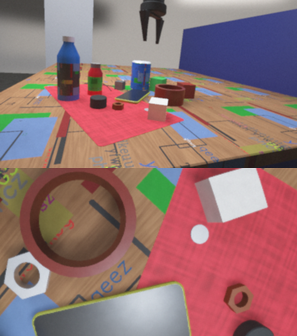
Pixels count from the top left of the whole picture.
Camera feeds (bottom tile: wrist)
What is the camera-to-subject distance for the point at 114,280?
30.5cm

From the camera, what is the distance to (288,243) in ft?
1.10

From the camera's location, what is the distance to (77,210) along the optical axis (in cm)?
29.3

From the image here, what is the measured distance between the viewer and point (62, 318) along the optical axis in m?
0.29

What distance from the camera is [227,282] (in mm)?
325

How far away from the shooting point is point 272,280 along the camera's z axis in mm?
335

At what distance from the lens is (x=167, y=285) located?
1.000 ft

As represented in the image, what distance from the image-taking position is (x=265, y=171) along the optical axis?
323mm
